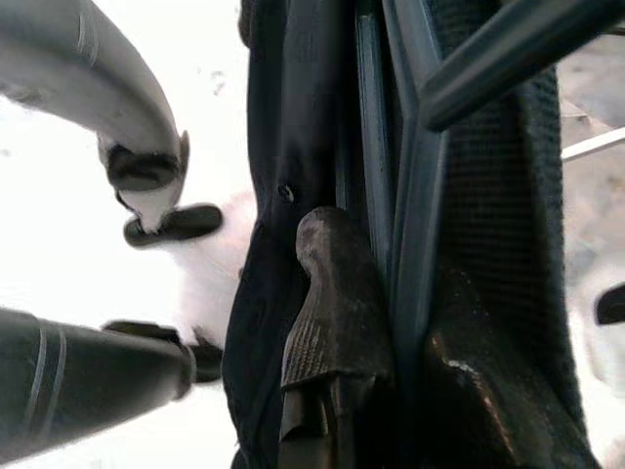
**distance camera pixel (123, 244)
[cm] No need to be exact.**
72

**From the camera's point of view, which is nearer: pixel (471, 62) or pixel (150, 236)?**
pixel (471, 62)

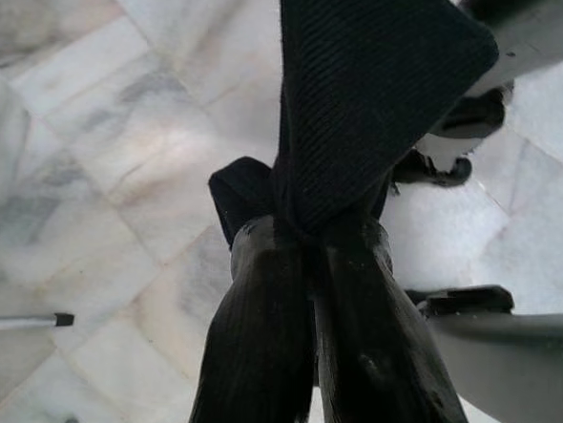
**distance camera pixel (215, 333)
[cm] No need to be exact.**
6

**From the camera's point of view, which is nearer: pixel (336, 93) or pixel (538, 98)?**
pixel (336, 93)

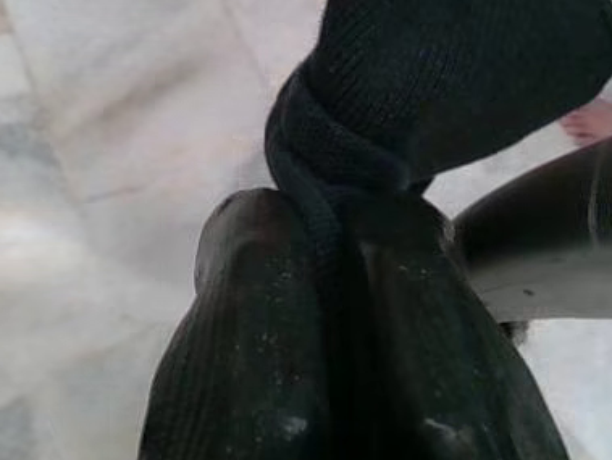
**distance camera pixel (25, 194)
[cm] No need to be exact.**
82

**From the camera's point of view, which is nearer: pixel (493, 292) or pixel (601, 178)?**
pixel (601, 178)

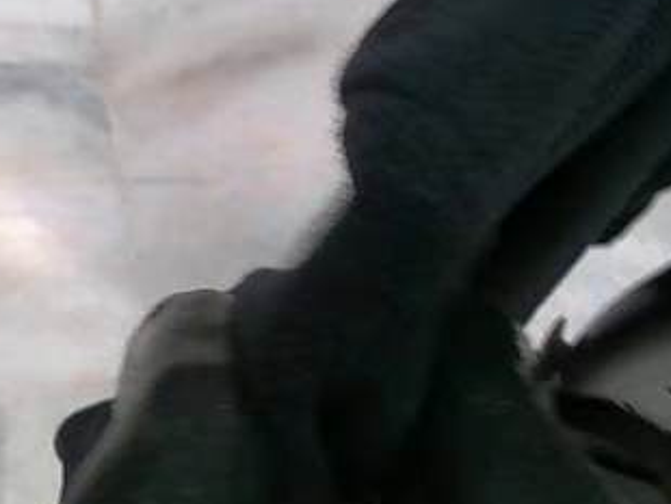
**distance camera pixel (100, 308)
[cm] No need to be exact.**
77

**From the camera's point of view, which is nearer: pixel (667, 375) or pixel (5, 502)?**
pixel (667, 375)

